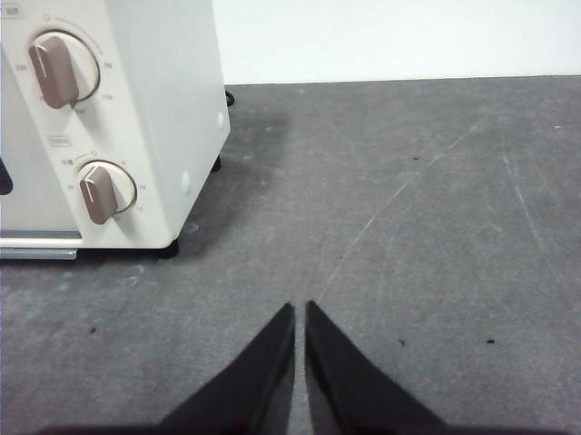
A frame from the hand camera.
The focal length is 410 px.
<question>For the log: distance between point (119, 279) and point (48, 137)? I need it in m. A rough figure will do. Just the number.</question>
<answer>0.11</answer>
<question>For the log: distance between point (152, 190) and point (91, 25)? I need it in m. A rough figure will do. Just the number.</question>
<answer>0.10</answer>
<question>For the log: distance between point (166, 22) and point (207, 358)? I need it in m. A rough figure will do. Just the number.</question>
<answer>0.22</answer>
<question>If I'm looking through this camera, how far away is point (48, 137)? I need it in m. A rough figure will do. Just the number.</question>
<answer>0.24</answer>
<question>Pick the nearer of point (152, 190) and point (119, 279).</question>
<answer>point (152, 190)</answer>
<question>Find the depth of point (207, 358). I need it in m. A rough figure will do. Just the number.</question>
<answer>0.24</answer>
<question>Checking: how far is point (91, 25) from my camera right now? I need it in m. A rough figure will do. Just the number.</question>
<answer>0.21</answer>
